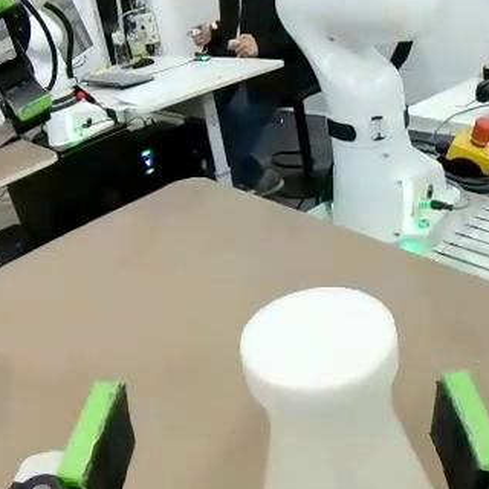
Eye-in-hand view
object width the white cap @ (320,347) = 49 mm
